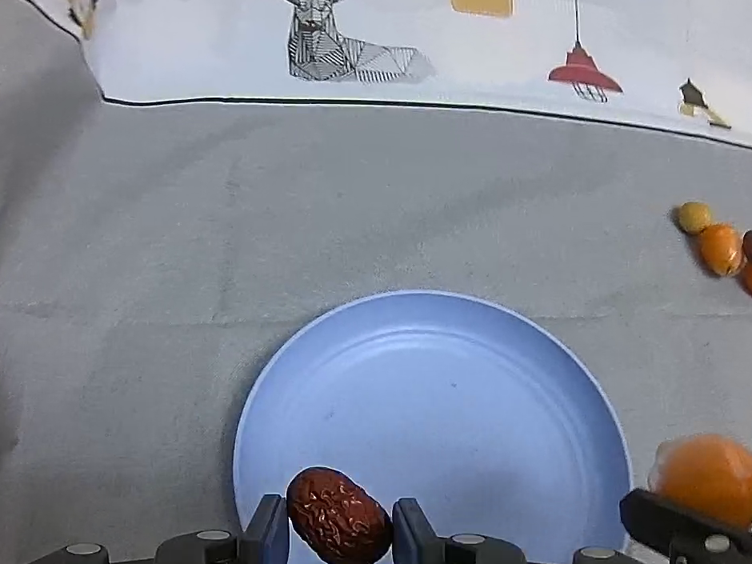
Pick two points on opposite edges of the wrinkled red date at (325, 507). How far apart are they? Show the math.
Physical size ≈ 2.9 cm
Opposite edges: (294, 478), (379, 558)
Size in pixels = √((379 − 294)² + (558 − 478)²) = 117 px
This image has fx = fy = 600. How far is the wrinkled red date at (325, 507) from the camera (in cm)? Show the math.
Depth = focal length × physical size ÷ size in pixels = 600 × 2.9 ÷ 117 = 14.9 cm
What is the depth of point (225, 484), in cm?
28.3
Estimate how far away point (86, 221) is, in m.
0.34
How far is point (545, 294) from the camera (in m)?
0.36
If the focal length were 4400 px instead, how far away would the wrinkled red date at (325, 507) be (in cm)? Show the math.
Depth = focal length × physical size ÷ size in pixels = 4400 × 2.9 ÷ 117 = 109.1 cm
